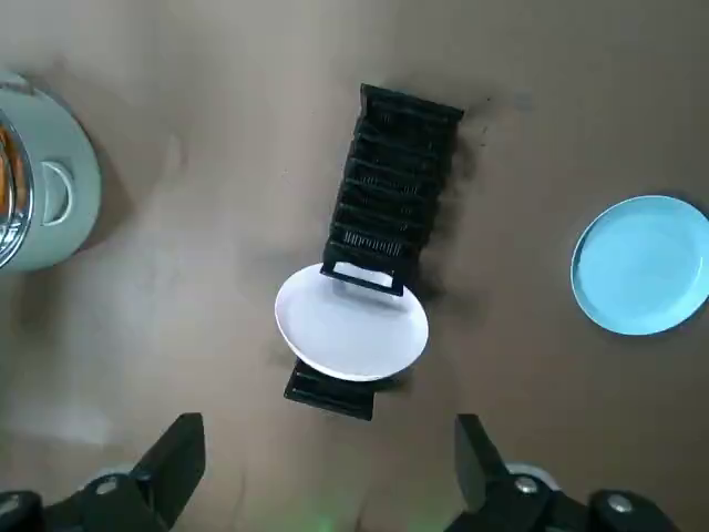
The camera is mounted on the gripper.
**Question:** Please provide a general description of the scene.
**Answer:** A black slotted rack holding a white plate stands near the centre of a brownish surface, with a light blue plate to the right. A pale green, rounded container with a handle is partly visible at the left edge. Two dark gripper fingers extend into the view from the bottom.

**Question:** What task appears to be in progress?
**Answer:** The robot appears to be placing plates in a rack.

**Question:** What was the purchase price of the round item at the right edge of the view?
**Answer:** The photo cannot show its price.

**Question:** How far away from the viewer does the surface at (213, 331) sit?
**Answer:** 24.9 inches

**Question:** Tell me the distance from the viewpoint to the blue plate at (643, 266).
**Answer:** 22.3 inches

